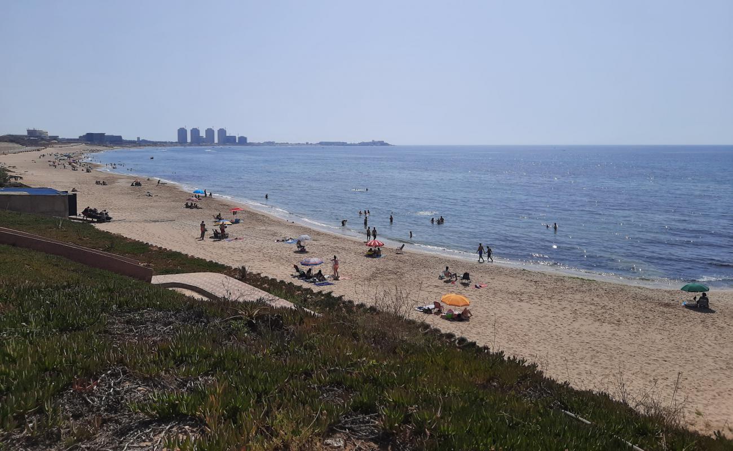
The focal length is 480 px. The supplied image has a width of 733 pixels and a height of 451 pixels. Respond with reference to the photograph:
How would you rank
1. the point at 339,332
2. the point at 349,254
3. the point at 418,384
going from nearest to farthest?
the point at 418,384 < the point at 339,332 < the point at 349,254

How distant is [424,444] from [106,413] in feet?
12.4

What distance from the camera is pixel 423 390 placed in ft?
21.4

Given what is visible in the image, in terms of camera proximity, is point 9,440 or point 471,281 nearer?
point 9,440

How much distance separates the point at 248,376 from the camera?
21.3 ft

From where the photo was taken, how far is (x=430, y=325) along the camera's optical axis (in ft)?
57.5

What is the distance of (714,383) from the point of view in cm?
1457

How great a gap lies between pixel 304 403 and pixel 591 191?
8207cm

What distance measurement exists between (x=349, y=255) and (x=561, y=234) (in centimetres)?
2164

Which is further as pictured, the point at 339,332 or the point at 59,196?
the point at 59,196

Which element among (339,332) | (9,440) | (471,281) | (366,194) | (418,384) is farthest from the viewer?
(366,194)

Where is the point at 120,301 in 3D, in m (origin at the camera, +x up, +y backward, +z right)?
(-1.61, -10.05, -5.20)

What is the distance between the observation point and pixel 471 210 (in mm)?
57094

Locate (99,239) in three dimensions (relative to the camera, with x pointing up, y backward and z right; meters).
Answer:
(-0.73, -25.12, -14.11)

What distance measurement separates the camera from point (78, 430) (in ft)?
16.7

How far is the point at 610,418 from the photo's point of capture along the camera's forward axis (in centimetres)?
662

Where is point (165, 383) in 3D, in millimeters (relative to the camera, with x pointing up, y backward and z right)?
(-2115, -6359, -2688)

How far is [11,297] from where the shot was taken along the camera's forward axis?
955cm

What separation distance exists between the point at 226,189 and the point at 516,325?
64470 millimetres

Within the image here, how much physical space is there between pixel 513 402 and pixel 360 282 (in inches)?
733

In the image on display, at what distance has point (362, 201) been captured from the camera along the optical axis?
2499 inches

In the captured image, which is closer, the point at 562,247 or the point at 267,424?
the point at 267,424

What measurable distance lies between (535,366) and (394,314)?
14.4ft
